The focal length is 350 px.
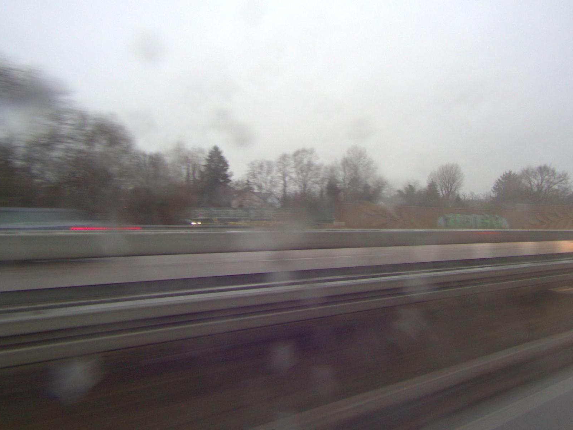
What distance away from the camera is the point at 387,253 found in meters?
4.54

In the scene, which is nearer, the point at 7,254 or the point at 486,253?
the point at 7,254

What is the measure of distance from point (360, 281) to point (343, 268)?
718 millimetres

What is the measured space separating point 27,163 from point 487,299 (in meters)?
28.6

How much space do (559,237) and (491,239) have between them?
6.93 ft

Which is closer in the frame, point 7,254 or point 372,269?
point 7,254

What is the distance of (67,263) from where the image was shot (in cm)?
262

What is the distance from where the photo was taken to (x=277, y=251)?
11.4ft

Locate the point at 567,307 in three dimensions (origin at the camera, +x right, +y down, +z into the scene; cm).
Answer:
(446, 142, 567)

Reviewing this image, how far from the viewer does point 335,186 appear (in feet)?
257

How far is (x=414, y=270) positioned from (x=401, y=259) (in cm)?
32

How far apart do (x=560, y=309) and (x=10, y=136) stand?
30.4m

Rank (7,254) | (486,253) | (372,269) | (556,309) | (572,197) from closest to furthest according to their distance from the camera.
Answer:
(7,254) → (372,269) → (556,309) → (486,253) → (572,197)

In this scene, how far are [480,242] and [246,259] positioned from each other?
378 centimetres

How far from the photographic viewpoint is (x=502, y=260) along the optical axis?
5885 millimetres

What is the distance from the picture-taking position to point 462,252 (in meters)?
5.59

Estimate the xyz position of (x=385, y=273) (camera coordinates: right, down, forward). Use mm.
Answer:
(1262, 710, 4496)

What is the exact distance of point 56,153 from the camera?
1055 inches

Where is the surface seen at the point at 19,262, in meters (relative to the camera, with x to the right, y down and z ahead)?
(-1.83, 0.31, 2.38)

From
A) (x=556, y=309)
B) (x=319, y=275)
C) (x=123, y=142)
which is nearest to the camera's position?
(x=319, y=275)

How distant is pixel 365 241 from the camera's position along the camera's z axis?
159 inches

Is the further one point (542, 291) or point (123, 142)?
point (123, 142)

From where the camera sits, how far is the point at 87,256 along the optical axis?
2590mm
